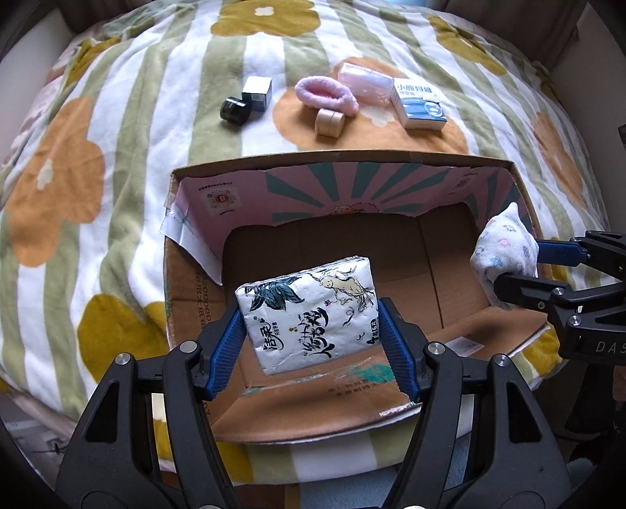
* **camera-to-white tissue pack @ x=309, y=313 distance (centimetres):** 10.7
* **the black jar @ x=234, y=111 camera distance (centimetres):** 26.4
* **depth to the tan round case @ x=330, y=122 (centimetres):** 25.5
* **range to the dark small box @ x=256, y=92 (centimetres):** 25.6
